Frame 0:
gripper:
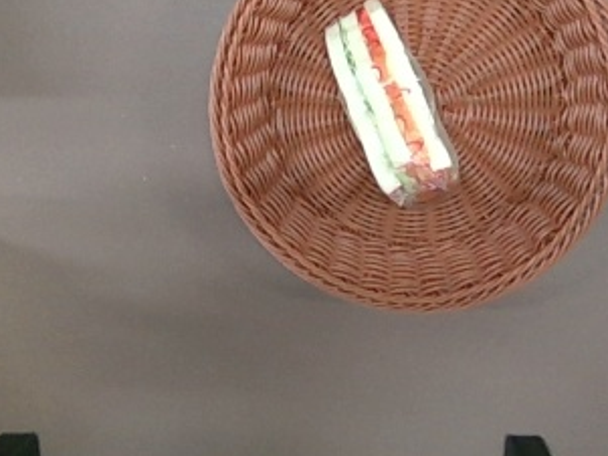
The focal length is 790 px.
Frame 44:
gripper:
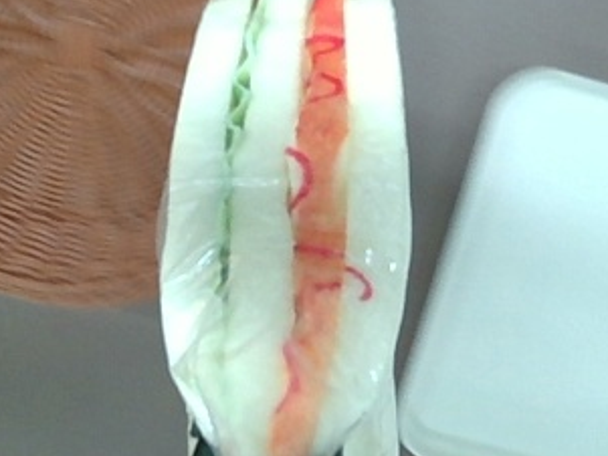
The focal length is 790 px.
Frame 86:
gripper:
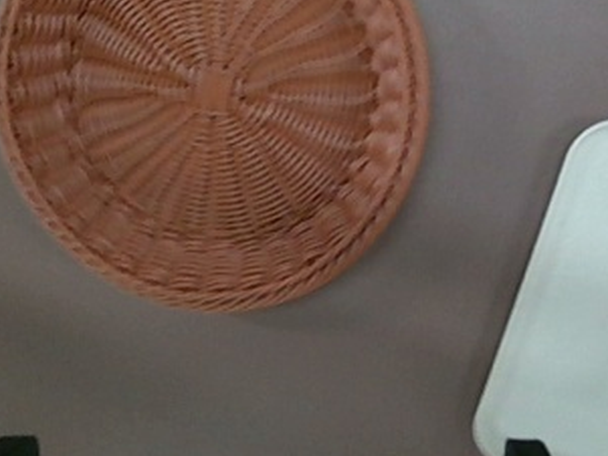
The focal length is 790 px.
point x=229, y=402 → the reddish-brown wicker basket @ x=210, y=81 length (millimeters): 247
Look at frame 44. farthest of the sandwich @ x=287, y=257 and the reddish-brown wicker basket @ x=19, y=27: reddish-brown wicker basket
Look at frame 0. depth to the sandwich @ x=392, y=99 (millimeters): 500
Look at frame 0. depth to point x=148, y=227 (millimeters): 641
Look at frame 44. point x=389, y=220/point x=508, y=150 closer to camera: point x=389, y=220
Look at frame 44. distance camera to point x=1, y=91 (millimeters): 474
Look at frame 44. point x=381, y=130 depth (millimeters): 162
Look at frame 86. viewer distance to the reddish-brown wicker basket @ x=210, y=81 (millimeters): 542
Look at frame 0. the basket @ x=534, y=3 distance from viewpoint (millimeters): 547
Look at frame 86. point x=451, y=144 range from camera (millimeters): 541
